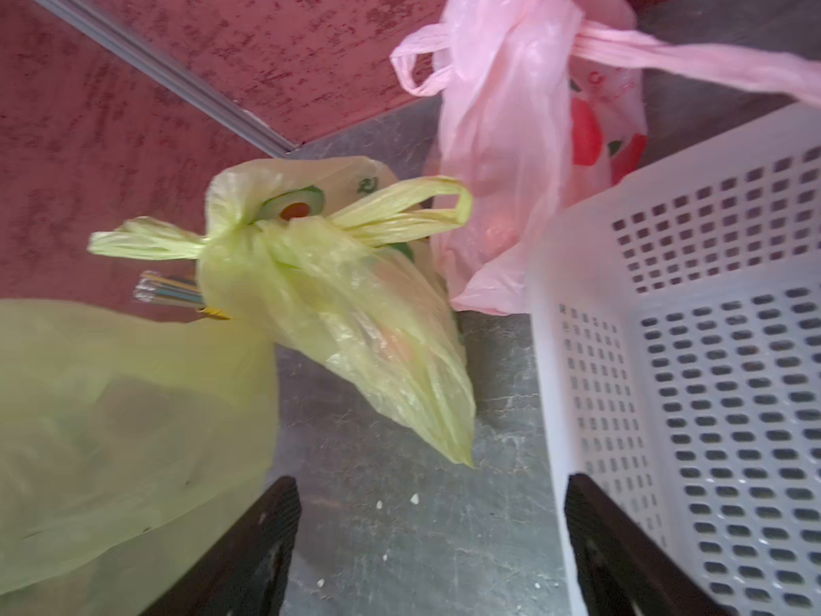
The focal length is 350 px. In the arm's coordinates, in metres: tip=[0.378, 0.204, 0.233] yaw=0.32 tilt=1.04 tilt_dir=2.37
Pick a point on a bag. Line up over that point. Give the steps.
Bag: pixel (515, 129)
Spot straight below the gripper: (609, 478)
Gap right in the picture ≈ 0.010 m (measured parallel to the ground, though from here the point appears left of the landing spot)
Gap up in the picture ≈ 0.187 m
Picture right, in the arm's axes = (cos(yaw), sin(yaw)) = (cos(0.32), sin(0.32)) = (0.949, 0.315)
Picture up, in the arm's axes = (-sin(yaw), cos(yaw)) = (-0.315, 0.949)
Move = gap right · picture right + gap up · picture up = 0.010 · (0.949, 0.315) + 0.187 · (-0.315, 0.949) = (-0.049, 0.181) m
Target = tip + move = (0.378, 0.204) + (-0.049, 0.181) = (0.329, 0.385) m
Length of the move = √((-0.049)² + 0.181²) = 0.188 m
Lined up already (within 0.02 m)? 0.188 ≥ 0.02, so no
